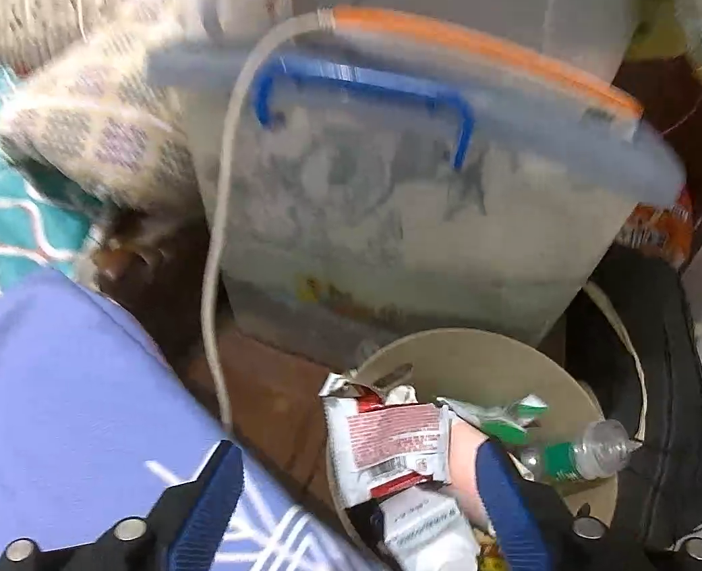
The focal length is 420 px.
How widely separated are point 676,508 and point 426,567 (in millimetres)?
547

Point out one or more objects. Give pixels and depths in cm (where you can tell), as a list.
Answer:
- blue cloth (1,432)
- bin (568,378): 29.7 cm
- red wrapper (389,449): 25.4 cm

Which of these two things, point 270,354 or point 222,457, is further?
point 270,354

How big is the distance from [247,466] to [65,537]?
13.2 cm

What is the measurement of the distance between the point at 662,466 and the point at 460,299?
17.80 inches

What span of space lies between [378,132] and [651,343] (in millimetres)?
606

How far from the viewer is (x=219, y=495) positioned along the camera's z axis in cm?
8.6

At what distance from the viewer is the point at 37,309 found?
0.300 meters

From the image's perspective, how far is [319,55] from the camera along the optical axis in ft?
0.804

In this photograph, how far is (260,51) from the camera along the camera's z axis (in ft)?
0.824

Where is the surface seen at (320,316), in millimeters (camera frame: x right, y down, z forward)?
(-34, 35, 461)

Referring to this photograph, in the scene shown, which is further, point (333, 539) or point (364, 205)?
point (364, 205)

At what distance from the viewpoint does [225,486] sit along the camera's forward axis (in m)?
0.091

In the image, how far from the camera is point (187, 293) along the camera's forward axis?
0.505m

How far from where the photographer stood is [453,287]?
1.188ft

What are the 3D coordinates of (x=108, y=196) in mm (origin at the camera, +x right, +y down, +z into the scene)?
(-265, -106, 395)

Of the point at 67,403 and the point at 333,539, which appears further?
the point at 67,403

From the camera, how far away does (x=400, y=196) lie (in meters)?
0.318
